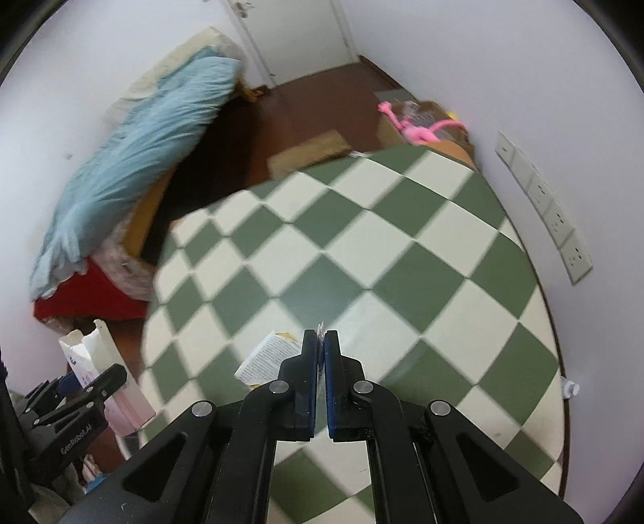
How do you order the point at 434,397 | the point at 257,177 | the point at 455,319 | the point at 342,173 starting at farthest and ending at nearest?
the point at 257,177 > the point at 342,173 > the point at 455,319 > the point at 434,397

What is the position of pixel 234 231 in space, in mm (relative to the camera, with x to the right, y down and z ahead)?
(-136, -67, 371)

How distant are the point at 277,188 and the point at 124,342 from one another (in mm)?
1239

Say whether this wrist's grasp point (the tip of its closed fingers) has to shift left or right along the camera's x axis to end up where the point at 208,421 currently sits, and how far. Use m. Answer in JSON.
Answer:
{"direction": "left", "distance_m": 0.034}

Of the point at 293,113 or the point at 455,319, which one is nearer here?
the point at 455,319

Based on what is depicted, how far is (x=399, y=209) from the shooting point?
0.296 m

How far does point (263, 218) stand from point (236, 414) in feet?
1.074

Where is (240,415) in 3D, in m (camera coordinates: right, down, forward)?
(-0.023, 0.042, 0.062)

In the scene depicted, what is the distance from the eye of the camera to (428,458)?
2.09 inches

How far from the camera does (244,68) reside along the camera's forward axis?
1.667 meters

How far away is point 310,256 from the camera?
0.305 meters

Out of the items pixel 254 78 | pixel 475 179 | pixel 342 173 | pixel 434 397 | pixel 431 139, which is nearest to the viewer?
pixel 434 397

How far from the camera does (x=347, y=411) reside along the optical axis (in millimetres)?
70

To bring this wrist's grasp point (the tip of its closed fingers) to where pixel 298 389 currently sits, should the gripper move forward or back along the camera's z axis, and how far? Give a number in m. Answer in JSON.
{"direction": "back", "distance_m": 0.048}

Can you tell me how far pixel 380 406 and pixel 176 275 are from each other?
1.326 feet

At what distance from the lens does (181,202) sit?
1323 mm

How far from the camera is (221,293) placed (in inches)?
12.71

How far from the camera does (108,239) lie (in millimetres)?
551

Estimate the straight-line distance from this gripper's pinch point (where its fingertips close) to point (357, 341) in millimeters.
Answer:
121

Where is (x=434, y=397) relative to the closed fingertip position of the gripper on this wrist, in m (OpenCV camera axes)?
(0.104, 0.078, 0.063)

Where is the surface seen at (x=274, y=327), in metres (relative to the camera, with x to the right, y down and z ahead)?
(-0.053, 0.061, 0.276)

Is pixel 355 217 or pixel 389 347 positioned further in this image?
pixel 355 217

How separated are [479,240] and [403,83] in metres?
1.390

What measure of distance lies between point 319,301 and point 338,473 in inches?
7.36

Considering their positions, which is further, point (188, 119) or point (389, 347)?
point (188, 119)

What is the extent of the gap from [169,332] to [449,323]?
0.377 meters

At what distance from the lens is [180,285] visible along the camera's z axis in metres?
0.358
